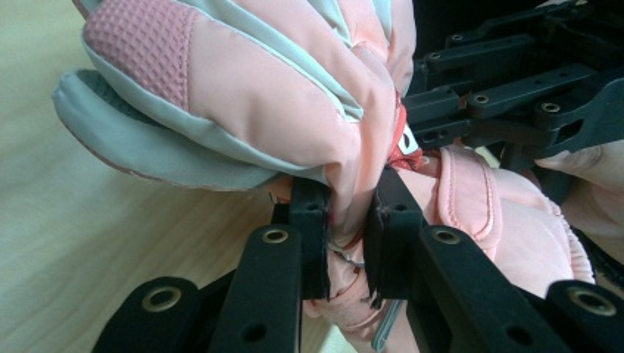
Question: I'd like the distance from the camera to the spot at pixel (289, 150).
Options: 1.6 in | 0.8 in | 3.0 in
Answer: 3.0 in

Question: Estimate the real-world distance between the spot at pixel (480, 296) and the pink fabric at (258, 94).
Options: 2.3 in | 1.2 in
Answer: 2.3 in

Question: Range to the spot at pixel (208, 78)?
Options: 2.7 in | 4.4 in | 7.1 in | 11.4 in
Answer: 2.7 in

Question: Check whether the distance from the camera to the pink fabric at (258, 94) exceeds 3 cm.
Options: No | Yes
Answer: Yes

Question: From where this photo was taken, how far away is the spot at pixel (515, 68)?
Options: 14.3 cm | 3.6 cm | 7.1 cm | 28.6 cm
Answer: 14.3 cm

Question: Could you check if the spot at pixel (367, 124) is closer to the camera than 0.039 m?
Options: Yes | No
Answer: No

